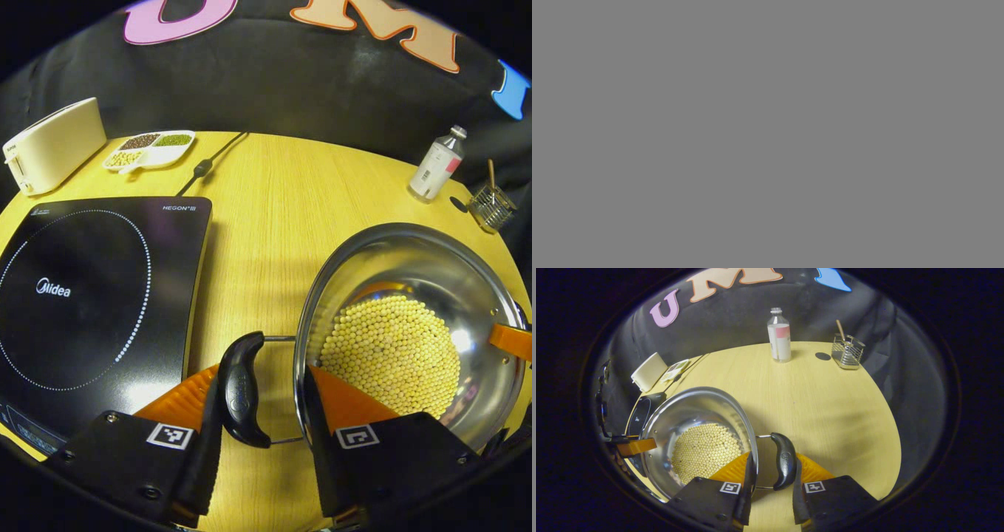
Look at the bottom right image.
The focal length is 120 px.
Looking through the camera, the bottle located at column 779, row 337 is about 267 mm away.
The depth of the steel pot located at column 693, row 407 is 204 mm.
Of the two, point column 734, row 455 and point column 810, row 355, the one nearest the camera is point column 734, row 455.
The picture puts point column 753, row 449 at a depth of 119 mm.
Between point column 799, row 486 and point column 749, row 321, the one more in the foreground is point column 799, row 486.
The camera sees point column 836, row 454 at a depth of 165 mm.
